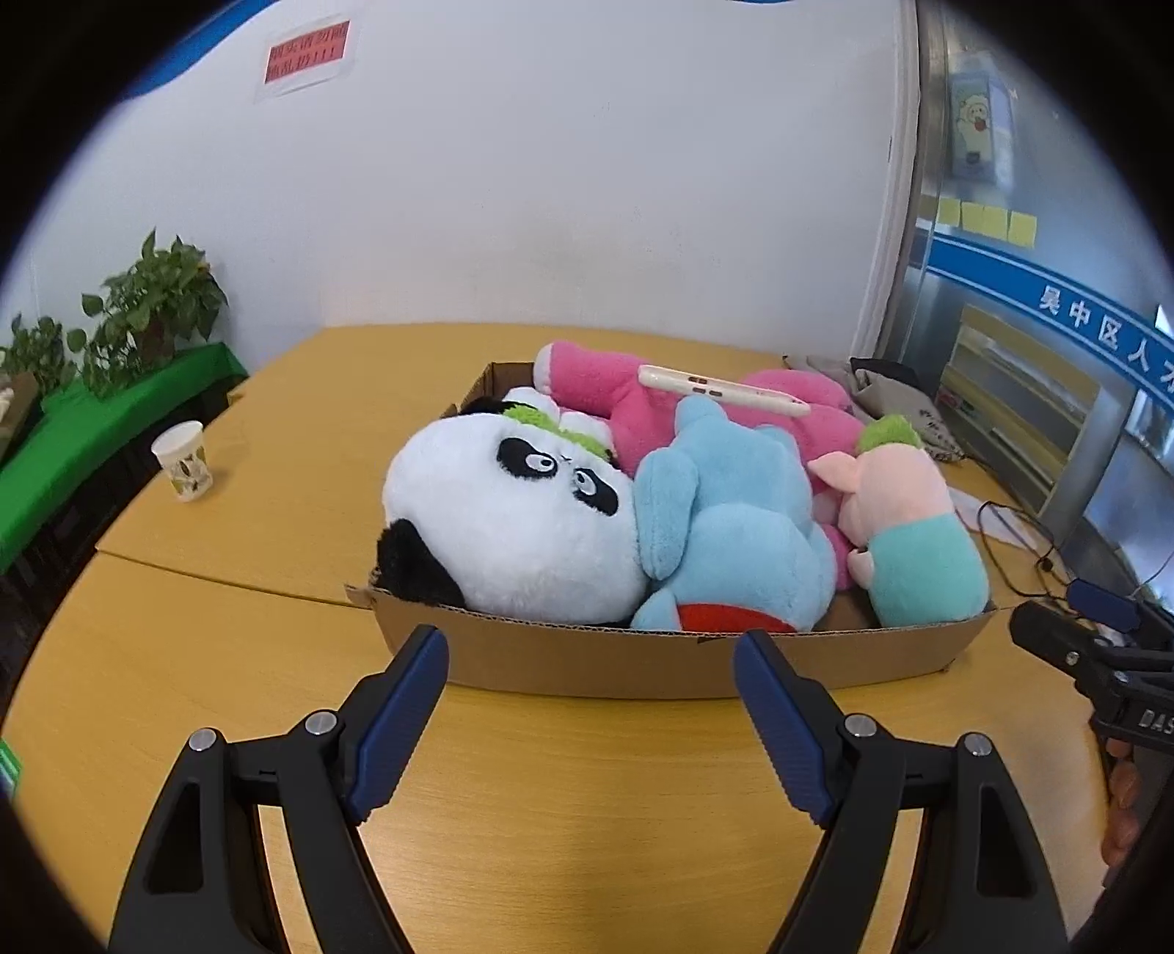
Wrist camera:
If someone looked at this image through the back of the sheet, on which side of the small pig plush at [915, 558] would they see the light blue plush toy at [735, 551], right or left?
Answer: right
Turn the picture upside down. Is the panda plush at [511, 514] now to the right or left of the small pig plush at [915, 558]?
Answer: right
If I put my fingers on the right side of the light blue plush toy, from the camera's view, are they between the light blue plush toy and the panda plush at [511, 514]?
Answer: no
